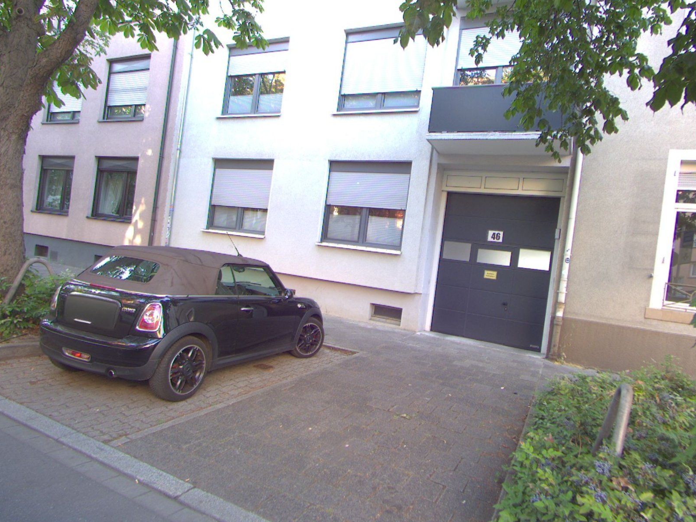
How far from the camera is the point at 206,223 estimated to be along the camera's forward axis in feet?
39.6

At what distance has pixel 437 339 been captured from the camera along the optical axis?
28.3 feet

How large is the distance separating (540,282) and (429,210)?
2675mm

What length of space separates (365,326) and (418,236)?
2.20m

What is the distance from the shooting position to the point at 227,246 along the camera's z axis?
1156 centimetres

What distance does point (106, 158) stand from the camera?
1433 centimetres

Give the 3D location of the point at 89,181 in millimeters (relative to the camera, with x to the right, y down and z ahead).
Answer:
(-8321, -2478, 14551)

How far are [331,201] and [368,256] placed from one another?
166 centimetres

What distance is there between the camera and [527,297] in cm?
855

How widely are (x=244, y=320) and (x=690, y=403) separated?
190 inches

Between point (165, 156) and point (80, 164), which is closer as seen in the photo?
point (165, 156)

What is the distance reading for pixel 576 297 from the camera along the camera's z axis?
7.57m

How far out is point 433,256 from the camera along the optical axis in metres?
9.33

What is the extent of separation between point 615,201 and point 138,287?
7.55 metres

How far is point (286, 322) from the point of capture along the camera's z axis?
5760 mm

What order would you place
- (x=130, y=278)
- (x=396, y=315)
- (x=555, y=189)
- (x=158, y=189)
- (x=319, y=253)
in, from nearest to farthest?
(x=130, y=278) → (x=555, y=189) → (x=396, y=315) → (x=319, y=253) → (x=158, y=189)

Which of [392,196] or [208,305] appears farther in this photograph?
[392,196]

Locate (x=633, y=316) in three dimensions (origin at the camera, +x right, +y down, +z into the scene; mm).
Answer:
(4965, 936, 7135)

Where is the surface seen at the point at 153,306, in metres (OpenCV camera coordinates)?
(-1.78, 0.41, 4.07)

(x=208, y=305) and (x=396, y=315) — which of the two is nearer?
(x=208, y=305)

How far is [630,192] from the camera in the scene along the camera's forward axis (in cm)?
727

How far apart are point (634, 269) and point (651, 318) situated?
0.83 meters

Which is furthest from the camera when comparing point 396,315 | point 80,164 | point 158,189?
point 80,164
